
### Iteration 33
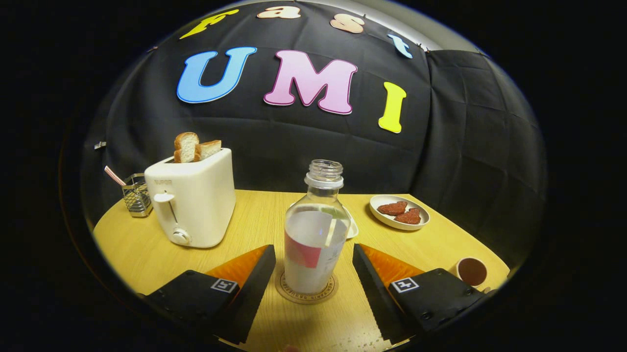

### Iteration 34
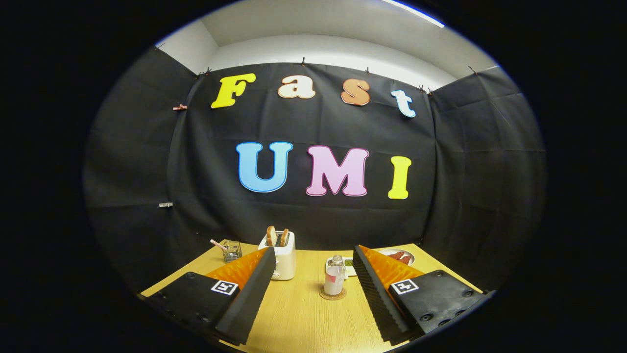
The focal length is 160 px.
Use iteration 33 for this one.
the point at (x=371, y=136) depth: 26.2 inches
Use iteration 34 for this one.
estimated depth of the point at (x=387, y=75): 38.8 inches
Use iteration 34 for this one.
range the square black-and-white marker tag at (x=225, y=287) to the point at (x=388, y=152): 41.2 inches
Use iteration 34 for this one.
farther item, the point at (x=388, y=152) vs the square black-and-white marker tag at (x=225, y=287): The point at (x=388, y=152)
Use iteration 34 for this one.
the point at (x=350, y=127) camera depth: 35.2 inches
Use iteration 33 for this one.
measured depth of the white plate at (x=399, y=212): 16.8 inches
